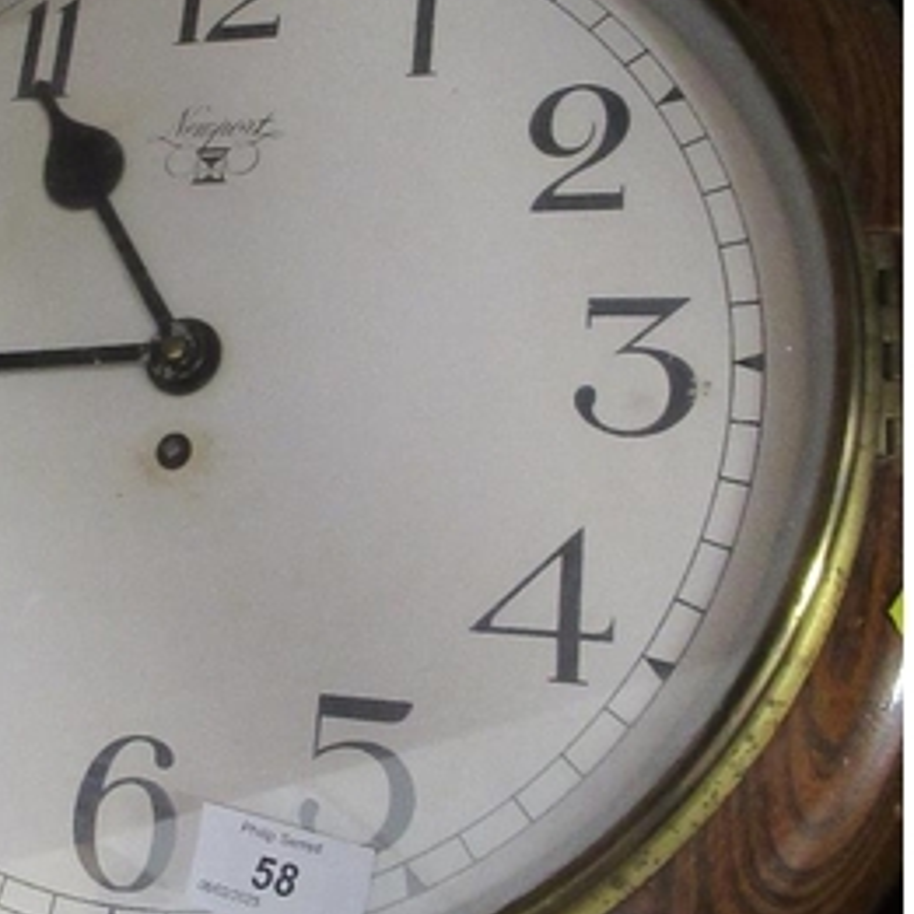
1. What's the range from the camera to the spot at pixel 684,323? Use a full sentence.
From the look of it, the spot at pixel 684,323 is 58.1 cm from the camera.
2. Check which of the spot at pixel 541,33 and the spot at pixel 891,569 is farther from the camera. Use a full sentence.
From the camera's viewpoint, the farther of the spot at pixel 541,33 and the spot at pixel 891,569 is the spot at pixel 541,33.
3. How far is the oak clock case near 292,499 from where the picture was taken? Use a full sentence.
Measured from the camera, the oak clock case near 292,499 is 60.8 cm away.
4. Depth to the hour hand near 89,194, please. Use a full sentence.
The range from the camera to the hour hand near 89,194 is 66.3 cm.
